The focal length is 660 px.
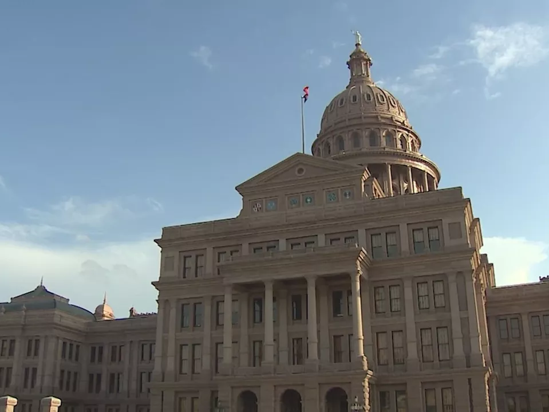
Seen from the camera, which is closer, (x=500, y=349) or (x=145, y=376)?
(x=500, y=349)

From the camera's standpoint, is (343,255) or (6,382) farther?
(6,382)

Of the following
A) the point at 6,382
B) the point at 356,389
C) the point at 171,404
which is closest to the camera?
the point at 356,389

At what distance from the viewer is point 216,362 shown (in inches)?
2254

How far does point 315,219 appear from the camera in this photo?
188 ft

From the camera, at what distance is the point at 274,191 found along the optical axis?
60031 mm

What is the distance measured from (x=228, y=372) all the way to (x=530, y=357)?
30290 mm

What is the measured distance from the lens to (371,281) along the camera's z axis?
54371 millimetres

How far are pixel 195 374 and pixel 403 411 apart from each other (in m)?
18.4

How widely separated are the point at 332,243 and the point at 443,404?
15628mm

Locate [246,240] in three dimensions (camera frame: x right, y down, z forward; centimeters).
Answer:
(-253, 310, 5959)

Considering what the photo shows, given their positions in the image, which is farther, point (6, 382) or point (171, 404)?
point (6, 382)

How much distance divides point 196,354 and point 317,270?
47.0ft

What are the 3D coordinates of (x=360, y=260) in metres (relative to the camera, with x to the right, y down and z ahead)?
(6.81, 4.29, 52.06)

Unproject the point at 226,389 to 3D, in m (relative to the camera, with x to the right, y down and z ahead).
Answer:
(-3.82, 14.62, 52.53)

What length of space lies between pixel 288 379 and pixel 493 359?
24.6 meters

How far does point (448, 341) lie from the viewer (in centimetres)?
5071

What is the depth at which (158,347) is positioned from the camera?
5985 centimetres

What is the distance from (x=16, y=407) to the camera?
3042 inches

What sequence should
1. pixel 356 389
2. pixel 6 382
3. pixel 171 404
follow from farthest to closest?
pixel 6 382 → pixel 171 404 → pixel 356 389

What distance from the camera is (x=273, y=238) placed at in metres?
58.5

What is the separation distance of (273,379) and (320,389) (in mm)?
3774

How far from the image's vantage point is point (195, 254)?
203 ft
